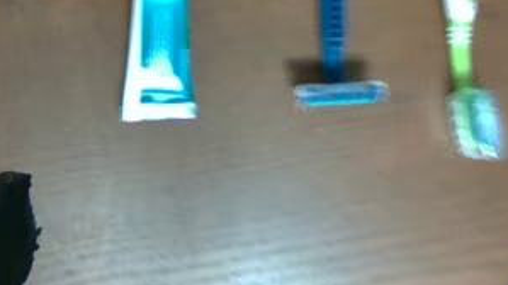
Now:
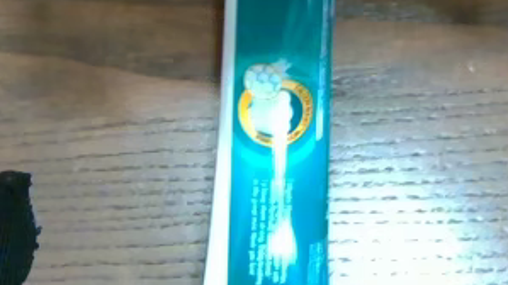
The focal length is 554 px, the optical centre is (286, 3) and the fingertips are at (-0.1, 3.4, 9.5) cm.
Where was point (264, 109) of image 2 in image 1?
out of view
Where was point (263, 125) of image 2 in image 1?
out of view
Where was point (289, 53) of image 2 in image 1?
out of view
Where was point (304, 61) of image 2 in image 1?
out of view
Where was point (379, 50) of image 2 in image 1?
out of view
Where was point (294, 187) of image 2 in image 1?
[171, 15]
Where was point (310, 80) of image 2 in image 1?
out of view
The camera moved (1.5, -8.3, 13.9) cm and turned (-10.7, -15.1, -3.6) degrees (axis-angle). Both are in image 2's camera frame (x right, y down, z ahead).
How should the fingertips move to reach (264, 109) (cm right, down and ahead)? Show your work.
Match in image 1: out of view, so can't triangulate
Depth by eye: about 11.0 cm
Right of the camera = (x - centre x) * depth / focal length = (264 - 286) * 11.0 / 554 = -0.4 cm
Down from the camera = (y - centre y) * depth / focal length = (109 - 3) * 11.0 / 554 = 2.1 cm
Offset = (right, down, depth) - fingertips = (-0.4, 2.1, 11.0) - (-0.1, 3.4, 9.5) = (-0.3, -1.3, 1.5) cm
Would closing now pinch that exact spot? no
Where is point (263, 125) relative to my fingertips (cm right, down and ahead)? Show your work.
Match in image 1: out of view, so can't triangulate
Depth by eye: about 11.1 cm
Right of the camera = (x - centre x) * depth / focal length = (263 - 286) * 11.1 / 554 = -0.5 cm
Down from the camera = (y - centre y) * depth / focal length = (125 - 3) * 11.1 / 554 = 2.4 cm
Offset = (right, down, depth) - fingertips = (-0.5, 2.4, 11.1) - (-0.1, 3.4, 9.5) = (-0.4, -1.0, 1.6) cm
Would closing now pinch that exact spot? no
